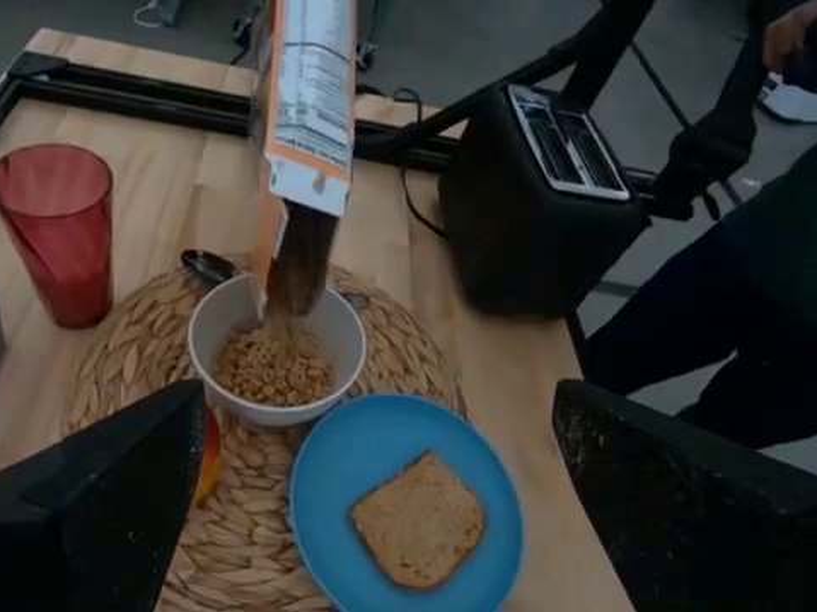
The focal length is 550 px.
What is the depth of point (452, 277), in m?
0.693
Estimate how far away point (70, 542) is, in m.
0.061
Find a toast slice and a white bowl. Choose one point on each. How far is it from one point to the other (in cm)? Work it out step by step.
Toast slice: at (423, 519), depth: about 46.3 cm
White bowl: at (280, 348), depth: about 48.9 cm
Difference across the image: about 18.8 cm
Depth difference = 48.9 - 46.3 = 2.6 cm
Total distance = sqrt(difference across the image^2 + depth difference^2) = sqrt(18.8^2 + 2.6^2) = 19.0 cm
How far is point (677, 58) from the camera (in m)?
3.682
